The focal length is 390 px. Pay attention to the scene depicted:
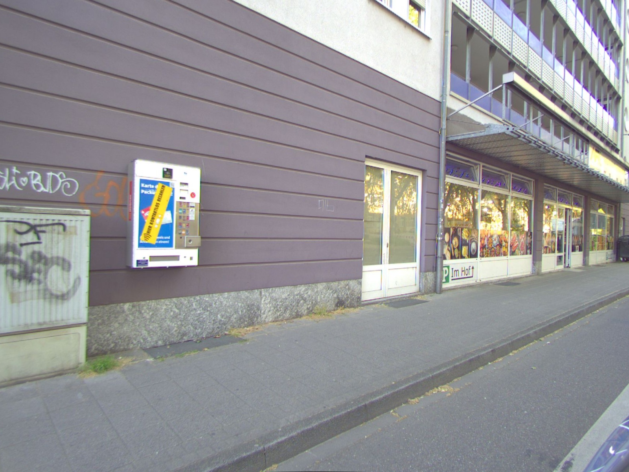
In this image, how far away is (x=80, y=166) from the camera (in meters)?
3.74

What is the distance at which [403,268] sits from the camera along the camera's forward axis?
758cm

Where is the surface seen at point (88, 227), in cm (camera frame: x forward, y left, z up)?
(349, 201, 8)

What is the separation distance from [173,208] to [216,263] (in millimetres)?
917

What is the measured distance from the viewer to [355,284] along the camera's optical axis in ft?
21.1

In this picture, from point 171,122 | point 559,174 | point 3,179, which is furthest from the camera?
point 559,174

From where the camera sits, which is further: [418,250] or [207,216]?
[418,250]

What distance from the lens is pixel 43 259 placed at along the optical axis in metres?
3.25

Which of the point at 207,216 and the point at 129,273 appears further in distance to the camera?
the point at 207,216

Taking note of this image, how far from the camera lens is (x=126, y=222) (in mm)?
4006

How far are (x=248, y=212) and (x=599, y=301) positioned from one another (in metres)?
7.70

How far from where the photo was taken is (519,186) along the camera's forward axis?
13.6m

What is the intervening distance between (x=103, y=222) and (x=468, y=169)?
972 cm

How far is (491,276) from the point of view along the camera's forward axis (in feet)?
33.7

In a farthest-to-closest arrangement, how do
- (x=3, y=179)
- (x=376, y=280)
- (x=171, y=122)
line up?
1. (x=376, y=280)
2. (x=171, y=122)
3. (x=3, y=179)

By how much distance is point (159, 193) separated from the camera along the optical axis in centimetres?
397

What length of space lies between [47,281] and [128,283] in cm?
85

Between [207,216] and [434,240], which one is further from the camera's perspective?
[434,240]

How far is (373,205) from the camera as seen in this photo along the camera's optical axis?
273 inches

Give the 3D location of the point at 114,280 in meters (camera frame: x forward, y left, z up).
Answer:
(3.92, 1.99, -0.43)

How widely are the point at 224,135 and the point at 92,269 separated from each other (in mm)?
2038

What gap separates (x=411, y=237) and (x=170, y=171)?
5.20m

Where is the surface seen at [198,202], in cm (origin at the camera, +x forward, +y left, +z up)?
(423, 125, 35)
